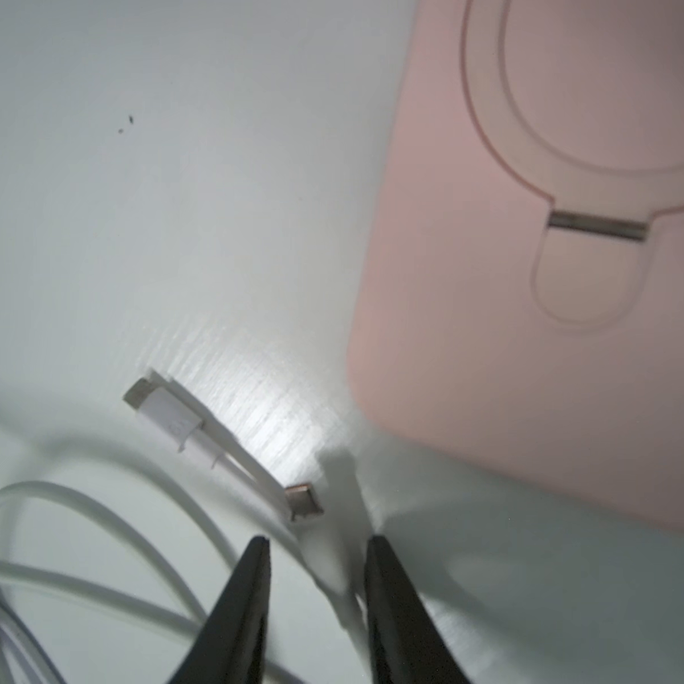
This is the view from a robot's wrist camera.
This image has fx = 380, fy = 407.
Q: which way in the cam pic up or down so the jaws face the pink phone at (607, 355)
A: Up
Q: lateral offset of the pink phone at (607, 355) from the end effector's fingertips.
A: Right 5.2 centimetres
